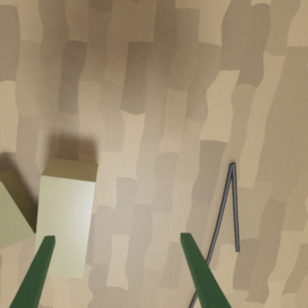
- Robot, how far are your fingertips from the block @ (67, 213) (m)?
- 0.050 meters.
